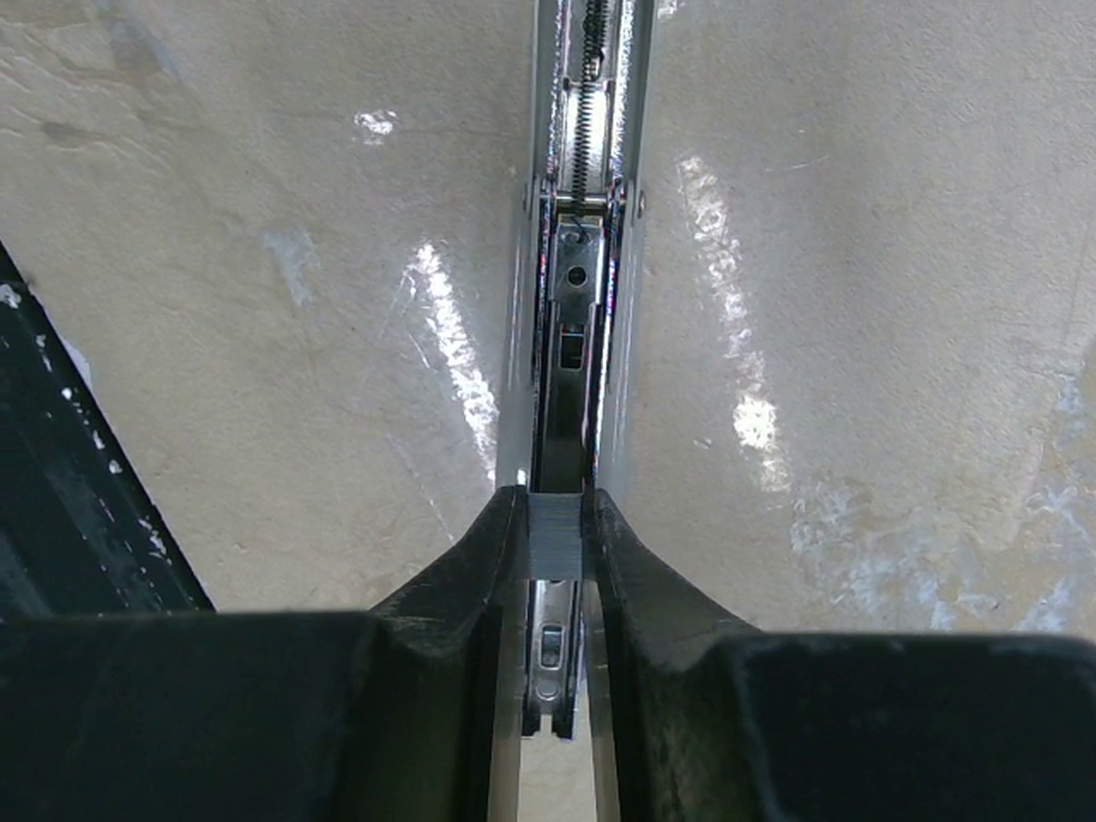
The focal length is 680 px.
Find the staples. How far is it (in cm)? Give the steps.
Position in the image: (553, 535)
Endpoints: (554, 494), (554, 581)
Span in the image = 581 - 494 = 87 px
True span ≈ 2.1 cm
Distance from the camera = focal length × true span / span in the image = 680 × 2.1 / 87 = 16.4 cm
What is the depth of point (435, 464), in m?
0.188
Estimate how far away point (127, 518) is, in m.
0.193
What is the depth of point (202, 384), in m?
0.182
